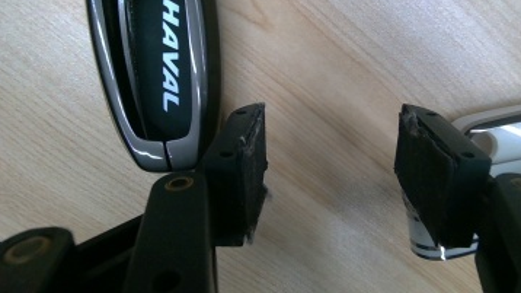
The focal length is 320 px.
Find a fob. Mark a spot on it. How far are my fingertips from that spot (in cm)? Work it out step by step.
Where the fingertips would meet: at (331, 136), depth ≈ 11.2 cm
Fob: at (154, 53), depth ≈ 10.6 cm
Forward = object depth - fingertip depth = 10.6 - 11.2 = -0.6 cm
Right of the fingertips ≈ -6.0 cm
Down from the fingertips ≈ -2.8 cm
Distance = √(forward² + right² + down²) = √((-0.6)² + (-6.0)² + (-2.8)²) = 6.6 cm
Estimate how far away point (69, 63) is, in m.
0.12
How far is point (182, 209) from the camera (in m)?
0.06
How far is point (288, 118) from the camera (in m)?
0.12
